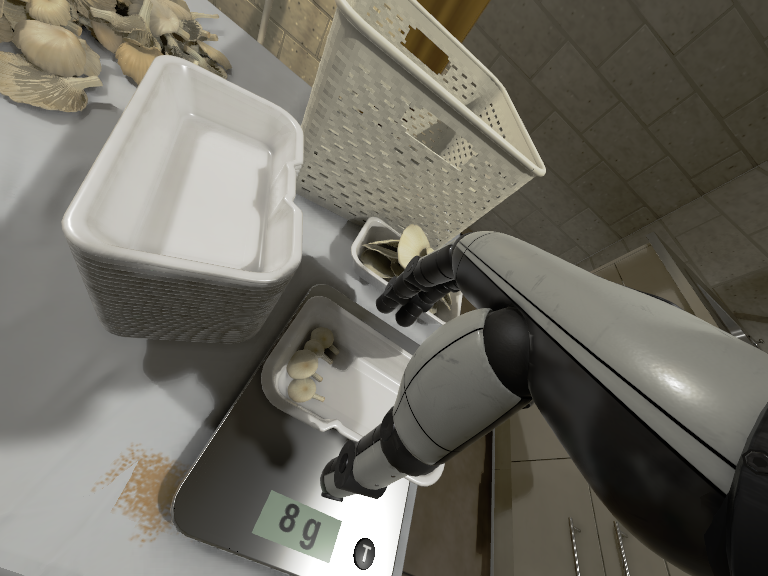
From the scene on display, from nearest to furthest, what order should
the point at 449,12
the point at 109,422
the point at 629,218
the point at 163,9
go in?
the point at 109,422
the point at 163,9
the point at 449,12
the point at 629,218

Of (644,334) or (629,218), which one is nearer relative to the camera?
(644,334)

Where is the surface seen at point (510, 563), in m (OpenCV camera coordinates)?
(0.449, 0.978, 1.010)

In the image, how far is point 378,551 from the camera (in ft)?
0.716

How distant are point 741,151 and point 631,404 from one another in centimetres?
255.3

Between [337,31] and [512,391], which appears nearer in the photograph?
[512,391]

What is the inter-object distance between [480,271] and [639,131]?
2246mm

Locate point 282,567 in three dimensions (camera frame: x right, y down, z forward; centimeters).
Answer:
(-6.6, 18.2, 18.5)

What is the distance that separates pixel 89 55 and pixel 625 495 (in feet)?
1.703

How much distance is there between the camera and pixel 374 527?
0.225 meters

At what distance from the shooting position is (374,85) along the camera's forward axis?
26.9 cm

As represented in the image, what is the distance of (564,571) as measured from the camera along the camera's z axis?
82.9 centimetres

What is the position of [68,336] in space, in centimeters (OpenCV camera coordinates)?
(-21.8, 3.4, 19.7)

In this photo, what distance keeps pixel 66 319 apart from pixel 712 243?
8.007 feet

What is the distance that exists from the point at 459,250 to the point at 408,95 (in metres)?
0.204

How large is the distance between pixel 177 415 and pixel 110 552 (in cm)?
7.4

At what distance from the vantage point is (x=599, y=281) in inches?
3.50

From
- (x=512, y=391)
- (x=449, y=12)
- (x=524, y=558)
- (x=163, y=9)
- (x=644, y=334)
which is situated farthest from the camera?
(x=524, y=558)

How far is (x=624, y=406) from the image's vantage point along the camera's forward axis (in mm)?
64

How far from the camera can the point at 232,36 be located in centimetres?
48.3

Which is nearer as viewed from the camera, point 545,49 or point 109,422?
point 109,422

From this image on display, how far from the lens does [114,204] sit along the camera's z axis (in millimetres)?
142

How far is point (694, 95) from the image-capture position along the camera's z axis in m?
1.470
